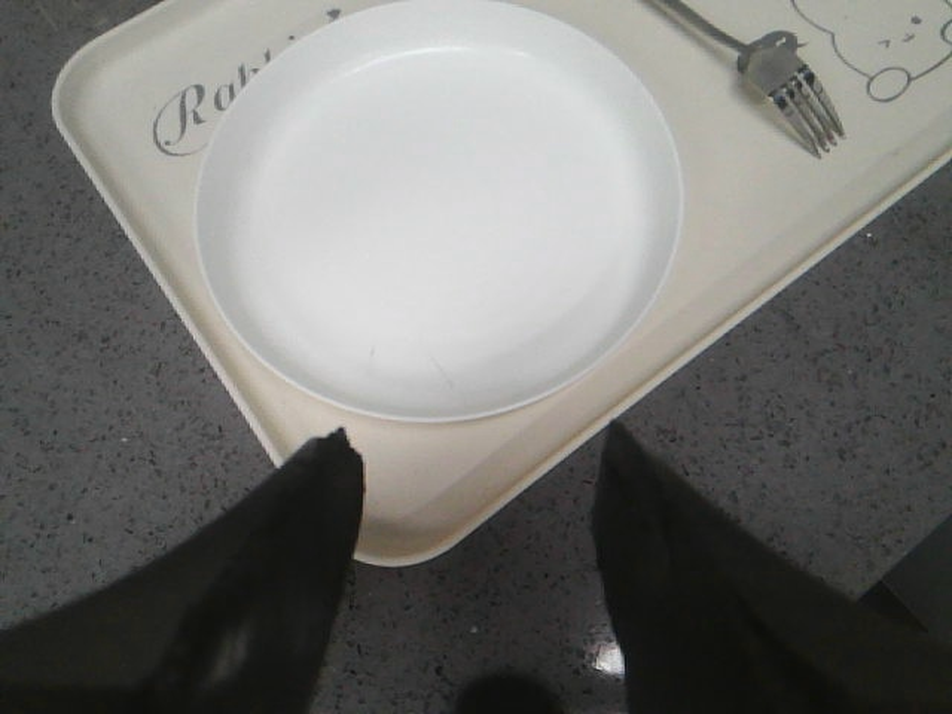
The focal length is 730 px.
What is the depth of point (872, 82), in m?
0.307
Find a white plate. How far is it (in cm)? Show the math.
Location: (438, 211)
Edge pixels: (197, 210), (680, 210)
Span in the image = 680 - 197 = 483 px
Actual span ~ 18.4 cm
Distance = focal length * actual span / span in the image = 730 * 18.4 / 483 = 27.8 cm
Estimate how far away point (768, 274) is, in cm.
27.8
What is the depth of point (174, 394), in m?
0.273
